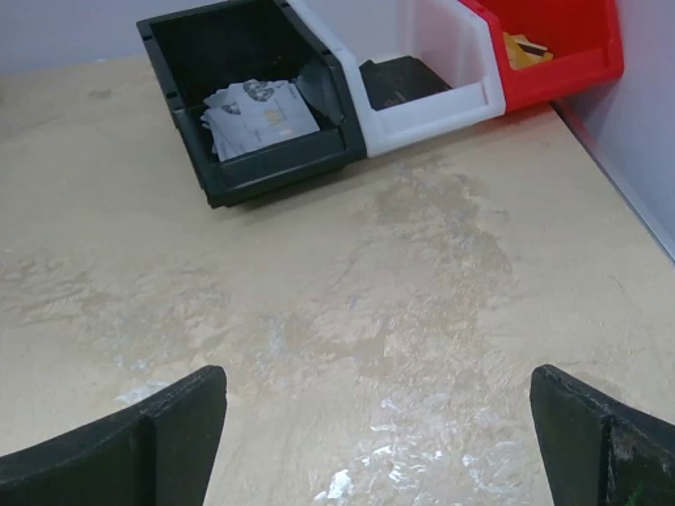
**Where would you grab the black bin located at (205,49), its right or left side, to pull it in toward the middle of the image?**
Right.

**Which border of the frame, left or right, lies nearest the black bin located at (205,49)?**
Left.

